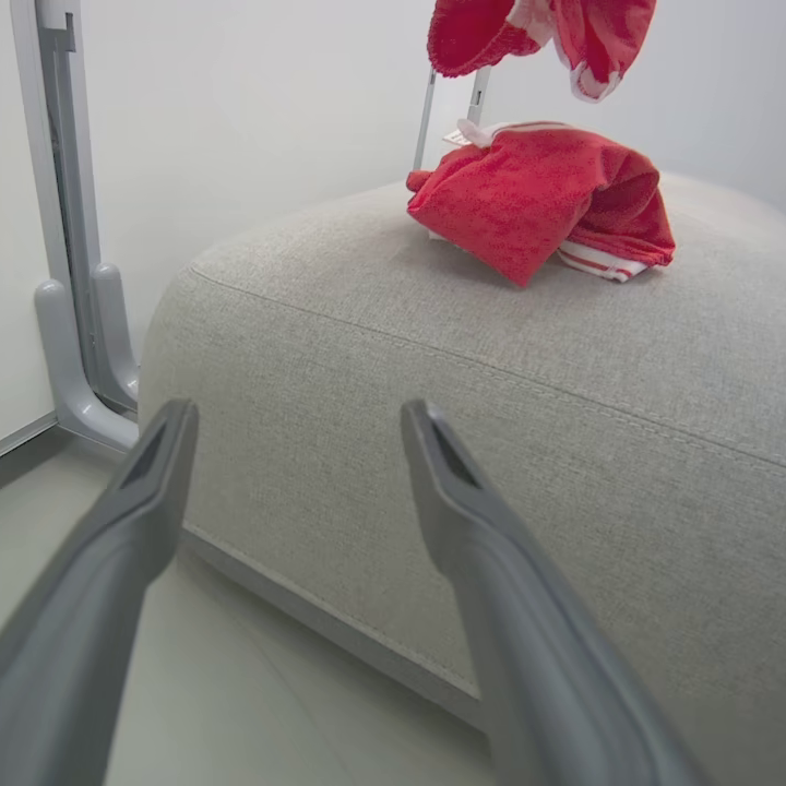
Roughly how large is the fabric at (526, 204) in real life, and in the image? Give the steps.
Actual size ≈ 16.1 cm
Opposite edges: (411, 200), (665, 209)
Size in the image = √((665 − 411)² + (209 − 200)²) = 254 px
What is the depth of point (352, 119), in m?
1.067
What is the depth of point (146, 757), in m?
0.408
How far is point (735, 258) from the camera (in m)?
0.399
